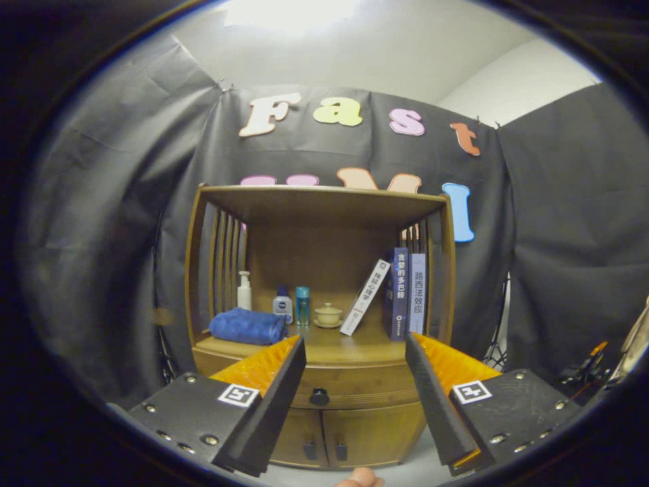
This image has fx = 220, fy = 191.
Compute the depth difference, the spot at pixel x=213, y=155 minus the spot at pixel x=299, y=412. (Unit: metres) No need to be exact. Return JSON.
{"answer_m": 0.53}

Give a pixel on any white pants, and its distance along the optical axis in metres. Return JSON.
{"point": null, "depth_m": null}

